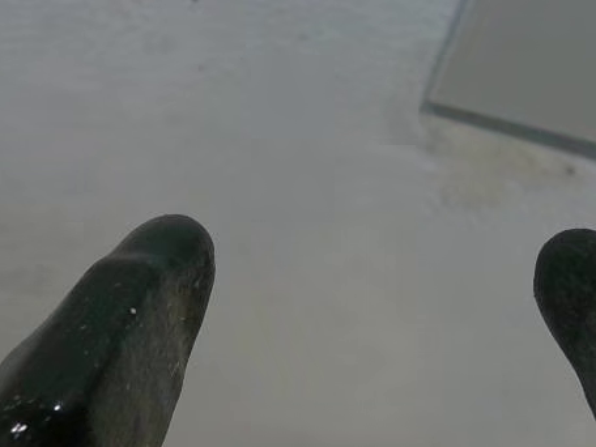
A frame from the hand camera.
closest to cam between the point at 154,190 and the point at 166,356?
The point at 166,356.
closest to cam between the point at 417,251 and the point at 492,59?
The point at 492,59.
How far does the camera sit from the bare wall at 310,124 in centimeters? No need to be exact.
Looks like 26 centimetres.
Measure the point at 154,190 to the point at 222,115, straight line. Use centimeters. No need to be exact.
My estimate is 5 centimetres.
Determine the distance from the bare wall at 310,124 to the point at 166,356. Use centimeters. No need to be exact.
They're about 20 centimetres apart.
How far away does the point at 59,106 sit from the point where this was shot in centimeters? No need to be exact.
26 centimetres from the camera.
Report the depth value at the point at 162,196. Use centimeters. No need to be exact.
I'd say 28 centimetres.
